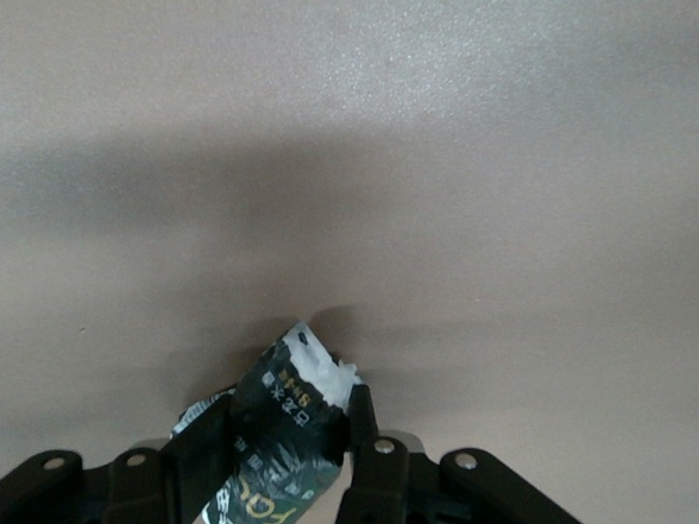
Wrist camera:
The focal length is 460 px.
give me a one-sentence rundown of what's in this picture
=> A black two-fingered gripper is at the bottom of the frame around a dark, crumpled printed packet, over a plain greyish-beige surface.
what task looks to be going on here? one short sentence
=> Looks like the gripper is picking up or holding a piece of packaging.
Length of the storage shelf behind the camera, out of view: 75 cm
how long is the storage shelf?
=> 75 cm
How far the fingers are from the crumpled black wrapper near (x=295, y=431) (millimetres)?
=> About 36mm
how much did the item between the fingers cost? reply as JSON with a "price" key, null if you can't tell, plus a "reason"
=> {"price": null, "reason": "can't tell the cost from the photo"}
